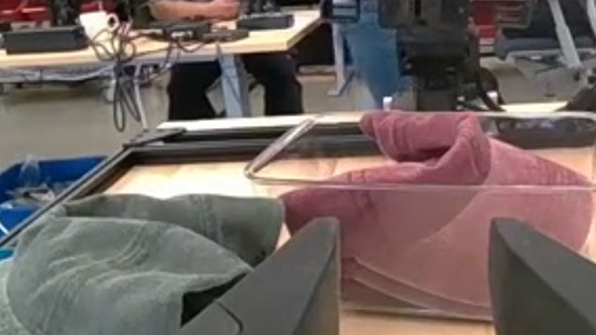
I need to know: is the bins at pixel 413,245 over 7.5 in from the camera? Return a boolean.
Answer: True
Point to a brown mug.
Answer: Brown mug not visible.
